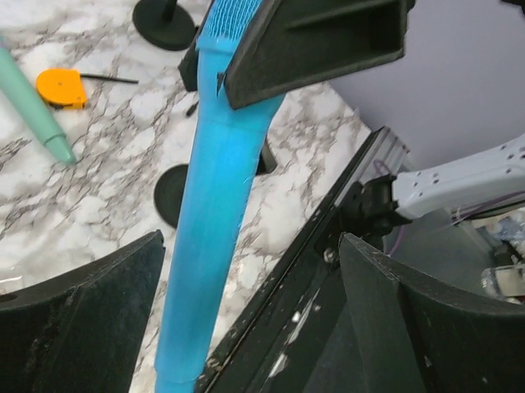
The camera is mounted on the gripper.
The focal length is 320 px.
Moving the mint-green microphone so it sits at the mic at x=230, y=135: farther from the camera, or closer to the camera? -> closer
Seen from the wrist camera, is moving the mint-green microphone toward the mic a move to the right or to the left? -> right
